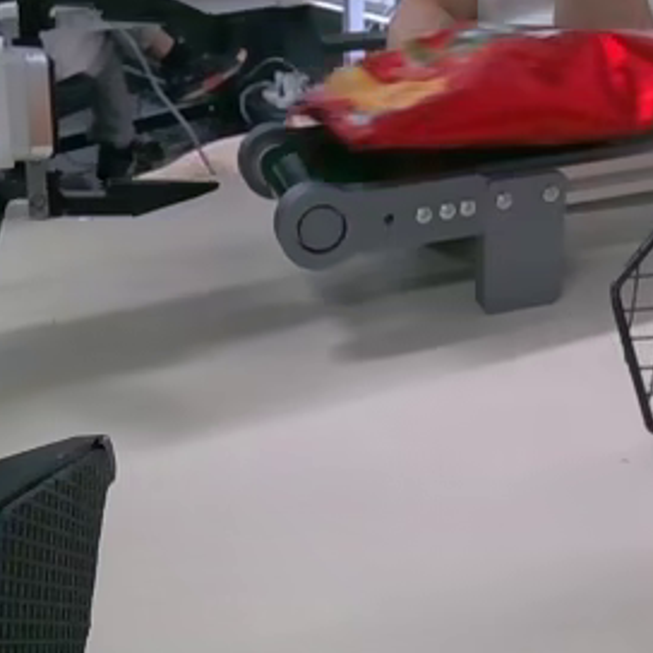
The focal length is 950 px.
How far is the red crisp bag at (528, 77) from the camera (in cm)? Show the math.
Actual span ≈ 5.7 cm
Edges: (528, 30), (528, 145)
Span in pixels = 145 - 30 = 115 px
Depth = focal length · actual span / span in pixels = 950 · 5.7 / 115 = 47.1 cm
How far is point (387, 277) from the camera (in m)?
0.518
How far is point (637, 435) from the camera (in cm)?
37.7
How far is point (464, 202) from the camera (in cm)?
43.7
